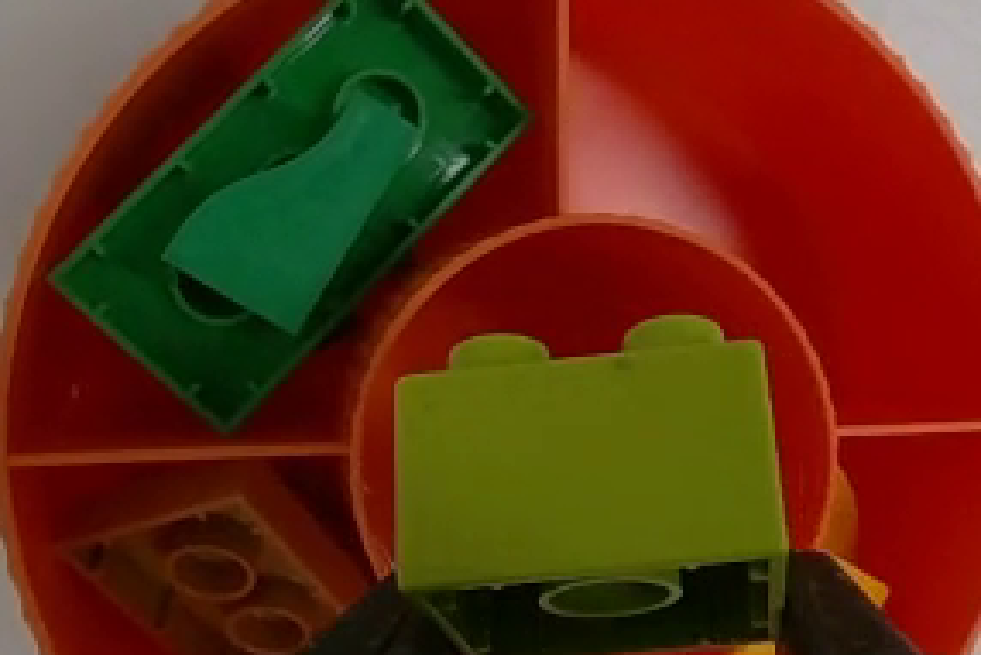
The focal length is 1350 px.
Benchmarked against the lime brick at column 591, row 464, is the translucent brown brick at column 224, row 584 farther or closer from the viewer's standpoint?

Farther

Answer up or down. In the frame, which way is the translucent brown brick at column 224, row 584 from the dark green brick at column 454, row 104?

Down

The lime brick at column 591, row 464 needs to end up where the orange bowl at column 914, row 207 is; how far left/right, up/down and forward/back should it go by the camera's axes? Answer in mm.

Right 46 mm / up 39 mm / forward 86 mm

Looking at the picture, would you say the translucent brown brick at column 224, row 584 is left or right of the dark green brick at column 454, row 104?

Left

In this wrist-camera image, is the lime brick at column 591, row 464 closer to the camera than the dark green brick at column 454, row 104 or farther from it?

Closer

